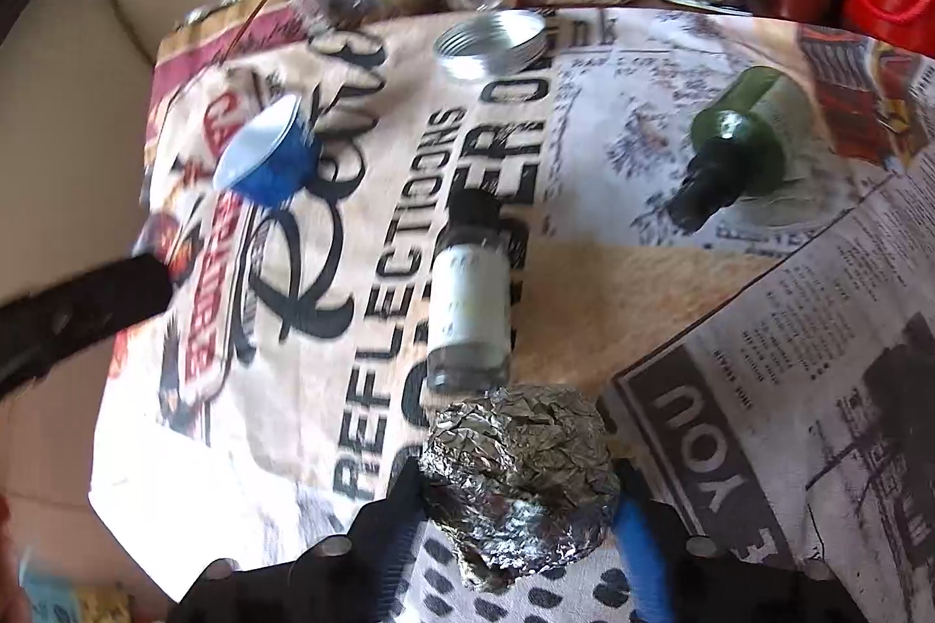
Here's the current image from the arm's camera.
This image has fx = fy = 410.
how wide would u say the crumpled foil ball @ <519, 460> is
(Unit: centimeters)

5.2 cm.

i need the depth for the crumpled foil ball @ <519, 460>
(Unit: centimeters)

9.8 cm.

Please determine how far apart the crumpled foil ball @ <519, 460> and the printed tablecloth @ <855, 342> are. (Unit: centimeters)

12.9 cm.

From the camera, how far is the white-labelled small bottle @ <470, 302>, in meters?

0.123 m.

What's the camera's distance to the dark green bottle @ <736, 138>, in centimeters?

10.7 cm.

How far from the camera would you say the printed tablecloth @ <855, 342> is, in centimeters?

11.0 cm.

